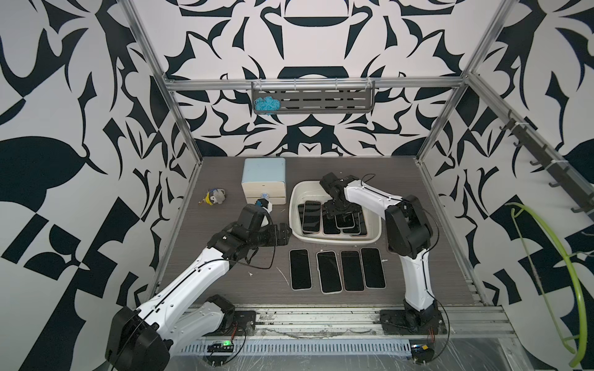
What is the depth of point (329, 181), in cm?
82.3
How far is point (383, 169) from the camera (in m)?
1.257
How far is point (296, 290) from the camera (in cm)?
81.3
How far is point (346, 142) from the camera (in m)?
1.207
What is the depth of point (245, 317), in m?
0.759
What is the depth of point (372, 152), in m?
1.254
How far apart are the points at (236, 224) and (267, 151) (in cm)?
68.6
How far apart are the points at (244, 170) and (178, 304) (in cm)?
58.8
